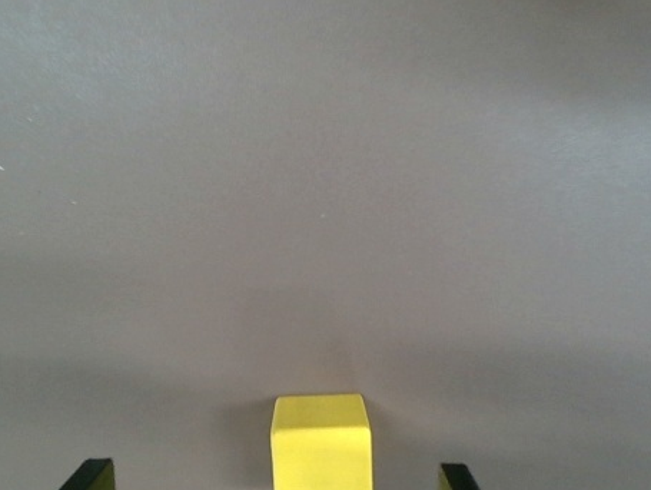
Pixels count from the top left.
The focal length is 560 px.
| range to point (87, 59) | 29.1 cm |
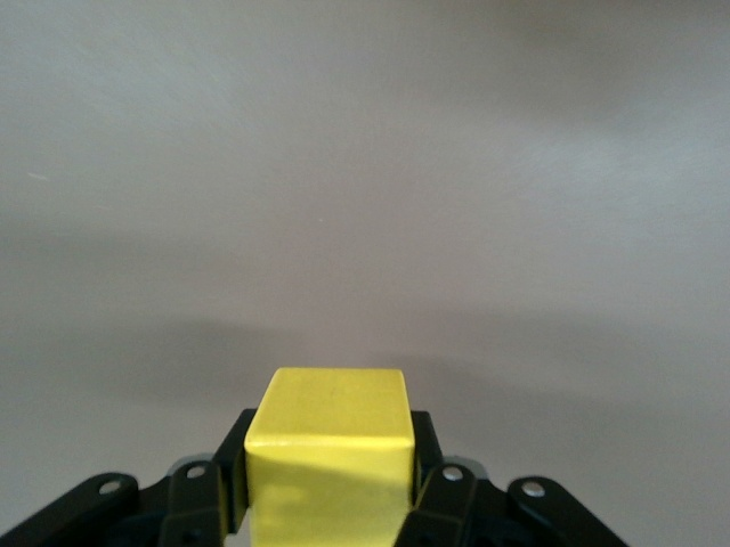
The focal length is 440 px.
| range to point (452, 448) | 30.5 cm |
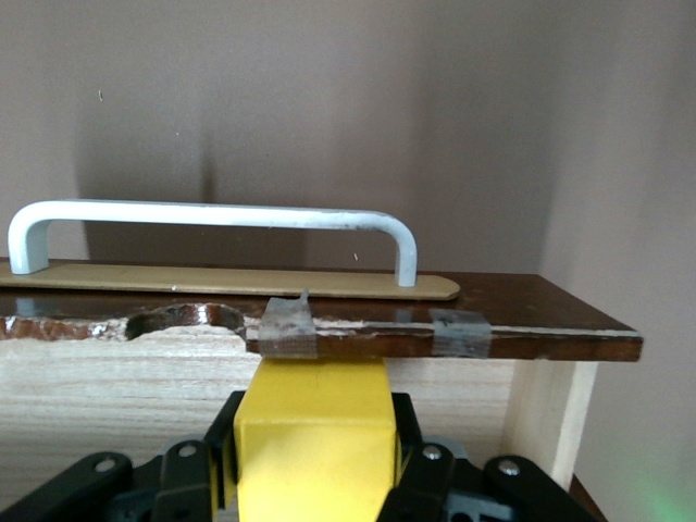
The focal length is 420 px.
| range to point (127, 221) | 17.3 cm |
